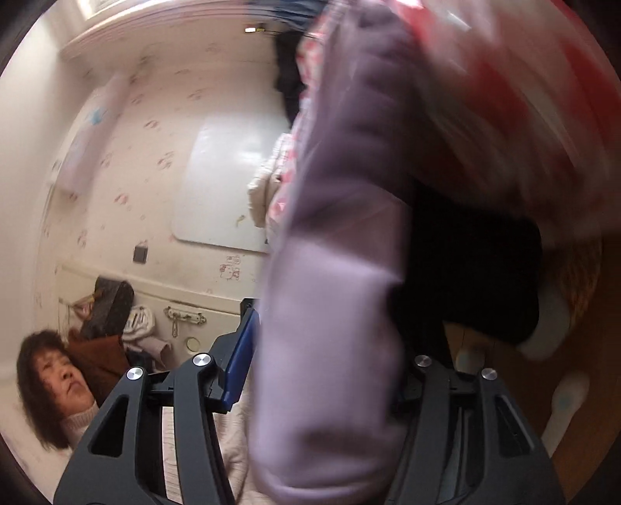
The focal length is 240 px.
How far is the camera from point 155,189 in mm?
1137

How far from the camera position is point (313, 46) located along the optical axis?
832 millimetres

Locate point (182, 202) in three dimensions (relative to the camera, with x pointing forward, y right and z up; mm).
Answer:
(1141, -674, 268)

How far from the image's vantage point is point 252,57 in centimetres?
127.4

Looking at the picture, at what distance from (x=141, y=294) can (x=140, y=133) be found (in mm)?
1042

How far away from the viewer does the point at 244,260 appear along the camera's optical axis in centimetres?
116.9

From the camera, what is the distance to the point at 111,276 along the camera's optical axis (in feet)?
3.497

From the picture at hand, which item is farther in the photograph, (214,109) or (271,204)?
(214,109)

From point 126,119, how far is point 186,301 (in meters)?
1.391

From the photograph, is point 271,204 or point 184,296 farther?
point 184,296

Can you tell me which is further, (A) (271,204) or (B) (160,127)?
(B) (160,127)

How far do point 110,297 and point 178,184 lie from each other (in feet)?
2.334

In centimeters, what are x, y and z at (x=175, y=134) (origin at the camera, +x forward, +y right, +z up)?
(118.1, -81.5, 72.7)

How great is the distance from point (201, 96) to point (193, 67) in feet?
1.353

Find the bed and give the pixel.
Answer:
[524, 97]

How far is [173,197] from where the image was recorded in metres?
1.142

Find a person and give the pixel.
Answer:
(54, 381)

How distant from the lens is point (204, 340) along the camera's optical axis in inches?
43.26

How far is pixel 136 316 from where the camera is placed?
0.995 meters
